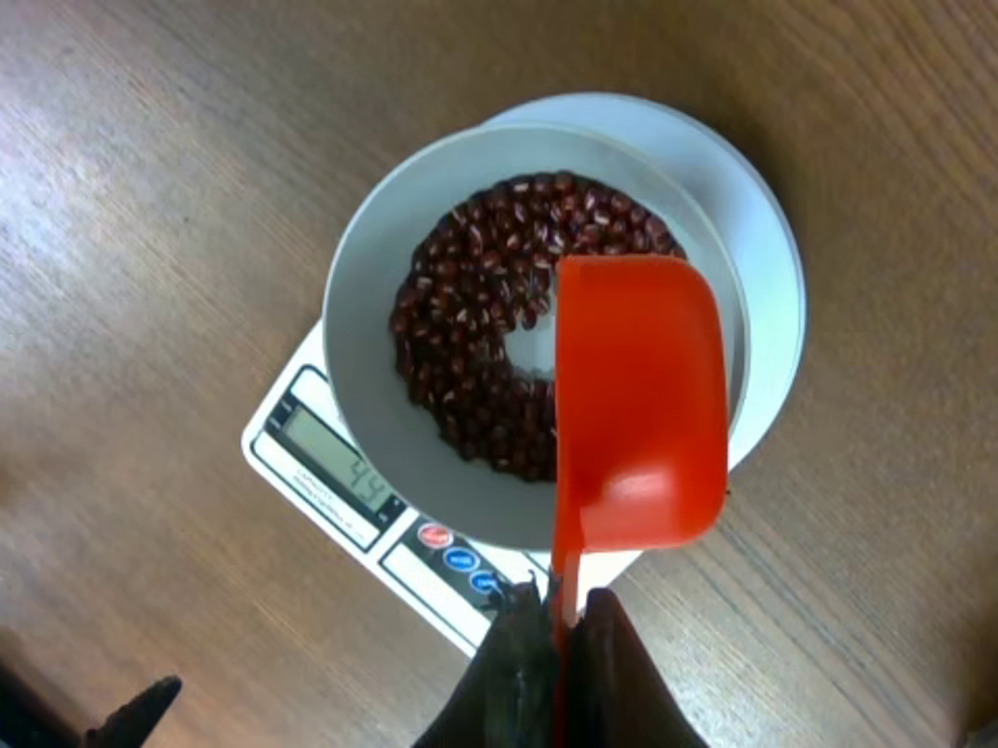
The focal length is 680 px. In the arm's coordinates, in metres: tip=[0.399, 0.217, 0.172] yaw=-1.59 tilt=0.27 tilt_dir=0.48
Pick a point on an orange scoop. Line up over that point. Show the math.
Orange scoop: at (643, 385)
Spot straight below the gripper: (634, 373)
Offset right in the picture ≈ 0.008 m
Offset up in the picture ≈ 0.031 m
Picture right, in the arm's axes = (cos(yaw), sin(yaw)) = (cos(-1.59), sin(-1.59)) = (-0.019, -1.000)
Picture up, in the arm's axes = (-sin(yaw), cos(yaw)) = (1.000, -0.019)
Move = offset right · picture right + offset up · picture up = 0.008 · (-0.019, -1.000) + 0.031 · (1.000, -0.019) = (0.031, -0.009) m
Target = tip + move = (0.399, 0.217) + (0.031, -0.009) = (0.430, 0.208) m
Distance to move = √(0.031² + (-0.009)²) = 0.032 m
Lined up before the move (within 0.02 m)? 0.032 ≥ 0.02, so no
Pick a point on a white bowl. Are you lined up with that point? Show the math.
White bowl: at (493, 508)
Spot straight below the gripper: (634, 373)
Offset right in the picture ≈ -0.042 m
Offset up in the picture ≈ -0.032 m
Picture right, in the arm's axes = (cos(yaw), sin(yaw)) = (cos(-1.59), sin(-1.59)) = (-0.019, -1.000)
Picture up, in the arm's axes = (-sin(yaw), cos(yaw)) = (1.000, -0.019)
Move = offset right · picture right + offset up · picture up = -0.042 · (-0.019, -1.000) + (-0.032) · (1.000, -0.019) = (-0.031, 0.043) m
Target = tip + move = (0.399, 0.217) + (-0.031, 0.043) = (0.368, 0.260) m
Distance to move = √((-0.031)² + 0.043²) = 0.053 m
Lined up (within 0.02 m)? 0.053 ≥ 0.02, so no
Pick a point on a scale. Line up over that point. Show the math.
Scale: at (439, 568)
Spot straight below the gripper: (634, 373)
Offset right in the picture ≈ -0.079 m
Offset up in the picture ≈ -0.083 m
Picture right, in the arm's axes = (cos(yaw), sin(yaw)) = (cos(-1.59), sin(-1.59)) = (-0.019, -1.000)
Picture up, in the arm's axes = (-sin(yaw), cos(yaw)) = (1.000, -0.019)
Move = offset right · picture right + offset up · picture up = -0.079 · (-0.019, -1.000) + (-0.083) · (1.000, -0.019) = (-0.081, 0.081) m
Target = tip + move = (0.399, 0.217) + (-0.081, 0.081) = (0.318, 0.298) m
Distance to move = √((-0.081)² + 0.081²) = 0.115 m
Lined up before the move (within 0.02 m)? 0.115 ≥ 0.02, so no
